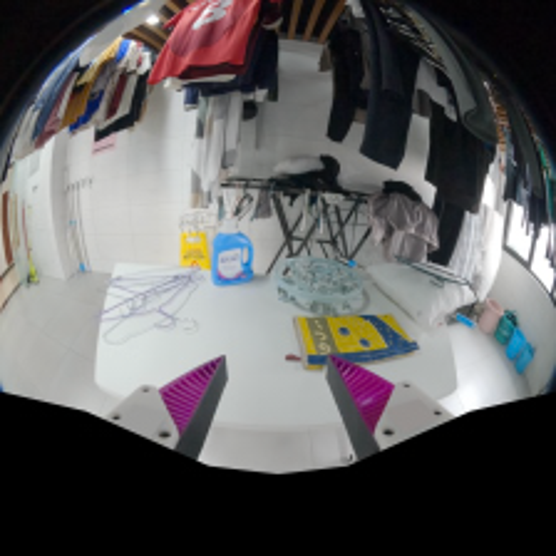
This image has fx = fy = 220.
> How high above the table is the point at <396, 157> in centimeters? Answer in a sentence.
The point at <396, 157> is 49.8 centimetres above the table.
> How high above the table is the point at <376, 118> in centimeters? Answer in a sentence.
The point at <376, 118> is 59.0 centimetres above the table.
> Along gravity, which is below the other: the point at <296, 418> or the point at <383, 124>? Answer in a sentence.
The one that's lower is the point at <296, 418>.
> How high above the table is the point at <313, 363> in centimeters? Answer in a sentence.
The point at <313, 363> is 1.7 centimetres above the table.
